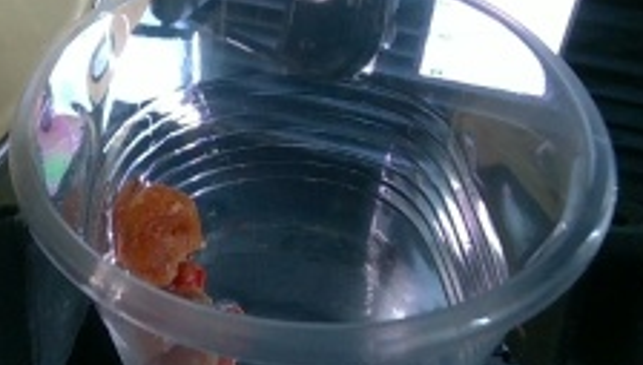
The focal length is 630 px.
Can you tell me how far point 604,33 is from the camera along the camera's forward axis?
226.1cm

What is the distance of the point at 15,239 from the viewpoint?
66 mm

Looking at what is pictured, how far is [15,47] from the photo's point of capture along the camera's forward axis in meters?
0.137

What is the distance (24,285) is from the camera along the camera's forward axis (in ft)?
0.223

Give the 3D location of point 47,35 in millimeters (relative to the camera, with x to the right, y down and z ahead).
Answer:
(-66, -35, 141)

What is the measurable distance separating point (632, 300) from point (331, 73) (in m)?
0.068

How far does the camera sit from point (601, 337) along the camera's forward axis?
0.081 metres

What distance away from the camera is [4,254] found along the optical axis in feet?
0.219

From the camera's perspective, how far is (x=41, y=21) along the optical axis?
0.463 ft

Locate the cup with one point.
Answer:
[409, 216]

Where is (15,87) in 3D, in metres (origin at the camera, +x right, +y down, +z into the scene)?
(-0.070, -0.022, 0.134)

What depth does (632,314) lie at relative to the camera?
3.10 inches
